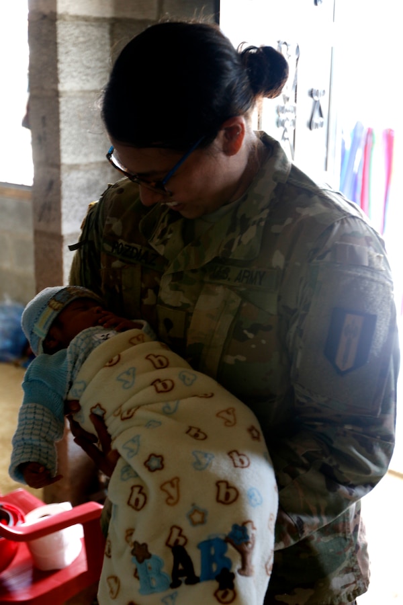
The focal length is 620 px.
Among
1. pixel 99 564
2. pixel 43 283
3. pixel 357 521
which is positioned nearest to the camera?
pixel 357 521

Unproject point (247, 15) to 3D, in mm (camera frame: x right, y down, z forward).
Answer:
(169, -1052, 2287)

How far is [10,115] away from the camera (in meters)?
4.64

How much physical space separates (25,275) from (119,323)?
3.23m

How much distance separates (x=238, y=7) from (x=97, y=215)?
1202 millimetres

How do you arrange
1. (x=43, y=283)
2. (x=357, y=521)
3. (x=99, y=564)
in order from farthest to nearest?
(x=43, y=283), (x=99, y=564), (x=357, y=521)

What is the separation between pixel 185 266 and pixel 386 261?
397 mm

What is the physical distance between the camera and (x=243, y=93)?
1.14m

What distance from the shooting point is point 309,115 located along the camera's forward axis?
266 cm

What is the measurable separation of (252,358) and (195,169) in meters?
0.36

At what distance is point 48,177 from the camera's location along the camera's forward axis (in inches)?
91.4

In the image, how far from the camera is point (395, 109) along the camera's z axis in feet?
8.80

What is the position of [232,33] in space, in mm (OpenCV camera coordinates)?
(113, -971, 2260)

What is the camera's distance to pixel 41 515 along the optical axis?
212cm

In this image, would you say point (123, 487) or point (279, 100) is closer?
point (123, 487)

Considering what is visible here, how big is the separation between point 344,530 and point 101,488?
1.60m

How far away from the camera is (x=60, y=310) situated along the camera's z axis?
1458 millimetres

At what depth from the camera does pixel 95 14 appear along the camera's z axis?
2.25 meters

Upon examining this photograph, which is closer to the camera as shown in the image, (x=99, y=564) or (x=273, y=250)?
(x=273, y=250)

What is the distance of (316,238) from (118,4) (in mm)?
1650

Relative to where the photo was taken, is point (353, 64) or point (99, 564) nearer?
point (99, 564)

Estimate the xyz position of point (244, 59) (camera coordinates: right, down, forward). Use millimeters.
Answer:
(81, -456, 1172)

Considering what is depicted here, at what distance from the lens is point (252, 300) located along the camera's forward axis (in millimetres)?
1161
